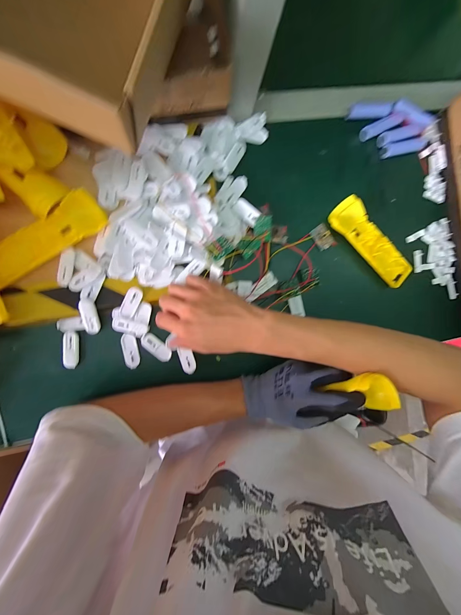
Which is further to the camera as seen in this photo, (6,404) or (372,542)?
(6,404)

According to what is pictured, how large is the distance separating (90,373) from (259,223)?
1.053 ft

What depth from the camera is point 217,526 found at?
199 millimetres

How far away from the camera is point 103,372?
1.095 feet

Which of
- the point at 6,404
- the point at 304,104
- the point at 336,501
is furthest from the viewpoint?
the point at 304,104

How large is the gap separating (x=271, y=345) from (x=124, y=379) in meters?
0.218

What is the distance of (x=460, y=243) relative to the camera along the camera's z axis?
0.396 meters

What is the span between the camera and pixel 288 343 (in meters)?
0.271

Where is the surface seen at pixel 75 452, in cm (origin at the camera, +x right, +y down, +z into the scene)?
(-14.4, 13.4, 21.8)

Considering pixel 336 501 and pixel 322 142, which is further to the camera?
pixel 322 142

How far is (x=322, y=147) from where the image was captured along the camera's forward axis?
1.197 feet

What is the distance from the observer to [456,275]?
0.413 m

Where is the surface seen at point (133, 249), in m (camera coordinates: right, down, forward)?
(-0.127, -0.076, 0.309)

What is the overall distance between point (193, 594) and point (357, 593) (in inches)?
5.16

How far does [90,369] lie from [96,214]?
8.30 inches

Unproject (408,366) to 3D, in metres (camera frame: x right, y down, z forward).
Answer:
(0.195, 0.065, 0.256)

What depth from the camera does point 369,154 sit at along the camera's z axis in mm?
376

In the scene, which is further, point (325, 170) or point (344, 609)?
point (325, 170)

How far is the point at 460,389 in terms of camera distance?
24.7 centimetres

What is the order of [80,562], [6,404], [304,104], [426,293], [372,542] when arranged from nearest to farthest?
[80,562]
[372,542]
[6,404]
[304,104]
[426,293]

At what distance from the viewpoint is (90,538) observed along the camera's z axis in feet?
0.589

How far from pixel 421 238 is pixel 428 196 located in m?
0.071

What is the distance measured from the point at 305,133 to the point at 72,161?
0.333m
